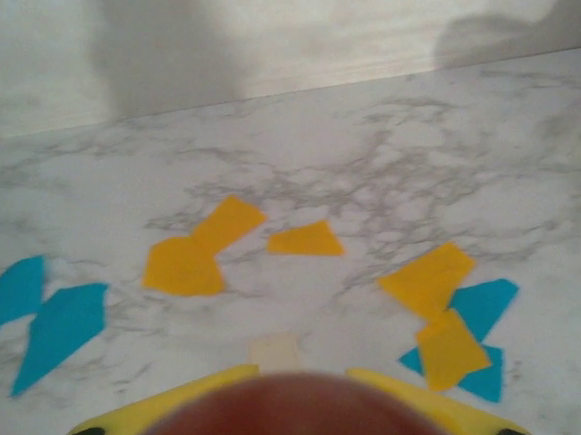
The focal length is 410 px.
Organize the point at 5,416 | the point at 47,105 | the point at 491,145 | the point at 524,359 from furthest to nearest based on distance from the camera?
the point at 47,105
the point at 491,145
the point at 5,416
the point at 524,359

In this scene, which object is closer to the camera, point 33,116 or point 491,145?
point 491,145

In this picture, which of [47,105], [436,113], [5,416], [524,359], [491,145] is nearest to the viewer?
[524,359]

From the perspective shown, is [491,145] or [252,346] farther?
[491,145]

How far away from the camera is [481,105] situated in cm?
44.5

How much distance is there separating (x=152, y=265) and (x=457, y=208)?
27.9 cm

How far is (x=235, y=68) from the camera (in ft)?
1.517

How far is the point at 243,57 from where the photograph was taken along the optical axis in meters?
0.453

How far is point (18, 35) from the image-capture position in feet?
1.340

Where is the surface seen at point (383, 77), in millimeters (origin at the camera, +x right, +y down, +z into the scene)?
(110, -167, 491)

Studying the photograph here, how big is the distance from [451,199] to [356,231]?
94mm

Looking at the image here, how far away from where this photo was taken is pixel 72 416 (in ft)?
0.984

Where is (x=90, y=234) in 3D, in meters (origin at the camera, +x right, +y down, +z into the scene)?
(-0.193, 0.016, 0.401)

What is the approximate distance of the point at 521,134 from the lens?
1.355 feet

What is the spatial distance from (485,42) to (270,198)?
1.014ft

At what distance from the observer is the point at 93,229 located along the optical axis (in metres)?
0.404

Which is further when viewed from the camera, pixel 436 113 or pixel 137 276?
pixel 436 113

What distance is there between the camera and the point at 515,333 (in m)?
0.297

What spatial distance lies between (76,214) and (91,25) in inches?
7.31

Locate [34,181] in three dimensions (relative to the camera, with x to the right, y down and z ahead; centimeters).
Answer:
(-28.0, -3.9, 45.5)

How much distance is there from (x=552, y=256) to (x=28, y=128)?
571 mm

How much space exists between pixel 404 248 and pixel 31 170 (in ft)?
1.349

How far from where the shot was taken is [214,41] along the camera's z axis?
1.427 feet
